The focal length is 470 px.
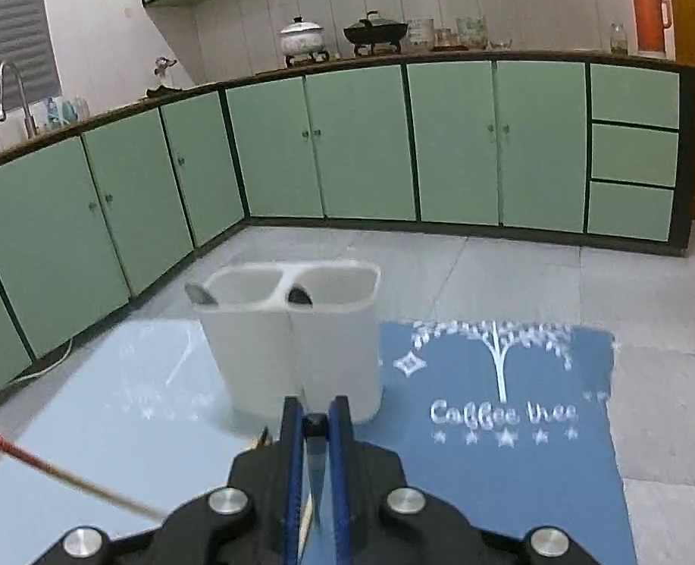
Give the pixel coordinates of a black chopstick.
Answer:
(314, 426)

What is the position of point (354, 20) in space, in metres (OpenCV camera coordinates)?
(0.057, -1.393, 2.204)

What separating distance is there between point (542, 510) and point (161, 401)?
1.230 ft

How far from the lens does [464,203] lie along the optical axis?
191.9 centimetres

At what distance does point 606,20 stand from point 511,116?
0.837 meters

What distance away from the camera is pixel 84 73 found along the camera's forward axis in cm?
192.0

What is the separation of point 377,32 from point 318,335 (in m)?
1.949

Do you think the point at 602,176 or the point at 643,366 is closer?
the point at 643,366

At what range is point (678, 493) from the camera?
0.739m

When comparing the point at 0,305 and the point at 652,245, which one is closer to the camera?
the point at 0,305

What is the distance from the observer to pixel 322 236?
2.185 m

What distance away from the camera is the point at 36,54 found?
5.401 ft

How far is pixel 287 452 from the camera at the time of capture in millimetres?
94

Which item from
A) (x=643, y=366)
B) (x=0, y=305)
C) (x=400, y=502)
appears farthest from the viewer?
(x=0, y=305)

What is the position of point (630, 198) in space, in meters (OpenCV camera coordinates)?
(1.127, -0.338, 1.579)

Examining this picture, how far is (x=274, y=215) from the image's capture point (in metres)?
2.375

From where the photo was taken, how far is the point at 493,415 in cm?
38.3

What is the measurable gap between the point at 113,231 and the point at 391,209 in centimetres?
119.6
